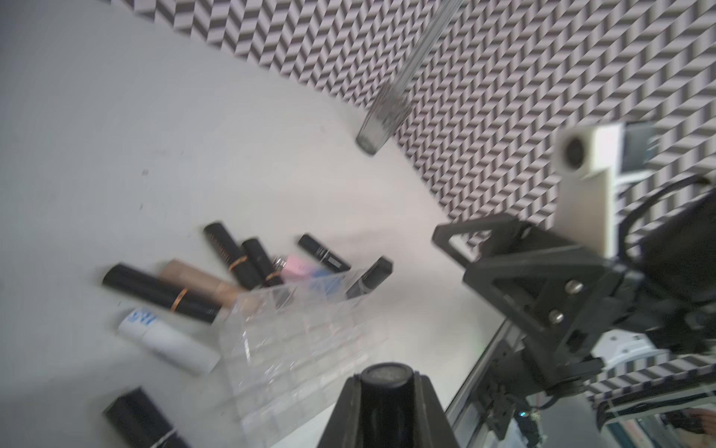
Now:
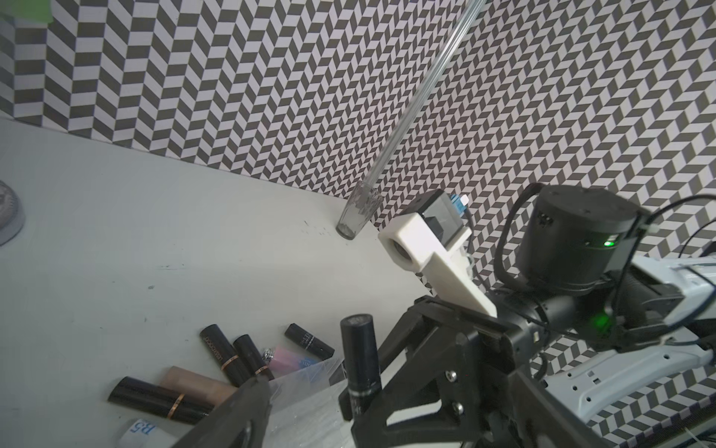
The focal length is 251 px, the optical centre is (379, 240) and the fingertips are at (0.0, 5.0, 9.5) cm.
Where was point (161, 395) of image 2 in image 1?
[162, 286]
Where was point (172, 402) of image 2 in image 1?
[174, 295]
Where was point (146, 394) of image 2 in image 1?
[145, 284]
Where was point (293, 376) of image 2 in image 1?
[307, 285]
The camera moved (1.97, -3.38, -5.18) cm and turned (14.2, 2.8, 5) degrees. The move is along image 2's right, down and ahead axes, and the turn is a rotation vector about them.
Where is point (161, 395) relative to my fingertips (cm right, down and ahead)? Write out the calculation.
Same point in image 1: (162, 286)
Lens distortion: small
Corrected for the turn = (162, 286) rotated by (-14.2, -2.8, -5) degrees = (126, 382)
Parallax in x = 126 - 161 = -35 px
Pixels from centre = 126 - 379 = -253 px
Depth = (focal length * move right - pixels from centre * move ahead) / parallax = (251 * 1.97 - (-253) * (-5.18)) / (-35) = (494.47 - 1310.54) / (-35) = -816.07 / (-35) = 23.3 cm
Right of the camera: about -20.5 cm
Down from the camera: about 13.4 cm
Offset = (right, down, depth) - fingertips = (-20.5, 13.4, 23.3) - (0.0, 5.0, 9.5) = (-20.5, 8.4, 13.8) cm
Is that point where the fingertips would close? no
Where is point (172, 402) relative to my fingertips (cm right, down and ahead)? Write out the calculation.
Same point in image 1: (174, 295)
Lens distortion: small
Corrected for the turn = (174, 295) rotated by (-14.2, -2.8, -5) degrees = (139, 392)
Parallax in x = 139 - 172 = -33 px
Pixels from centre = 139 - 379 = -240 px
Depth = (focal length * move right - pixels from centre * move ahead) / parallax = (251 * 1.97 - (-240) * (-5.18)) / (-33) = (494.47 - 1243.2) / (-33) = -748.73 / (-33) = 22.7 cm
Right of the camera: about -19.1 cm
Down from the camera: about 13.8 cm
Offset = (right, down, depth) - fingertips = (-19.1, 13.8, 22.7) - (0.0, 5.0, 9.5) = (-19.1, 8.8, 13.2) cm
Is that point where the fingertips would close? no
